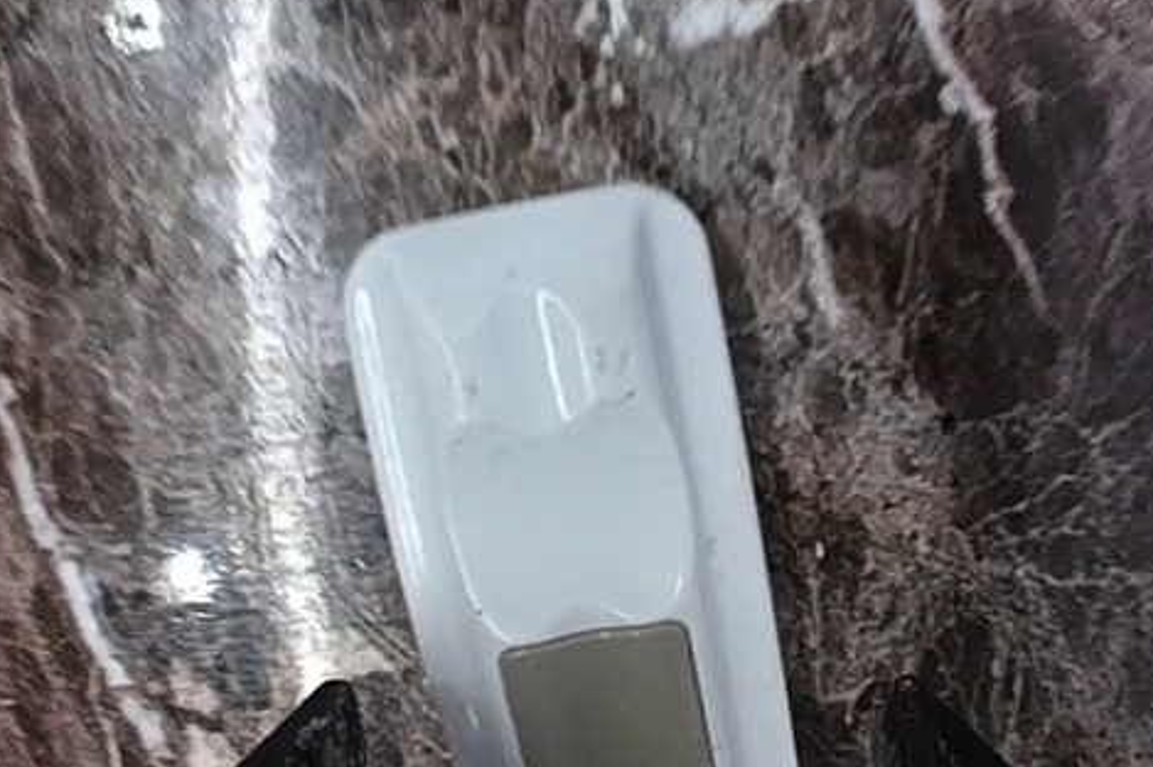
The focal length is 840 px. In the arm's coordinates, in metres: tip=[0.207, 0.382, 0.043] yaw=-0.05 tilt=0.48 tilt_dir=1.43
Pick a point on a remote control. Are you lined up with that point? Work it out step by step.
Remote control: at (578, 519)
Going straight down, the gripper lands at: (617, 707)
Error right in the image ≈ -0.004 m
Error up in the image ≈ 0.025 m
Image right, in the arm's axes = (cos(yaw), sin(yaw)) = (cos(-0.05), sin(-0.05)) = (0.999, -0.050)
Image up, in the arm's axes = (-sin(yaw), cos(yaw)) = (0.050, 0.999)
Move = error right × image right + error up × image up = -0.004 × (0.999, -0.050) + 0.025 × (0.050, 0.999) = (-0.003, 0.025) m
Goal = tip + move = (0.207, 0.382) + (-0.003, 0.025) = (0.204, 0.407) m
Distance to move = √((-0.003)² + 0.025²) = 0.025 m
Lined up (within 0.02 m)? 0.025 ≥ 0.02, so no
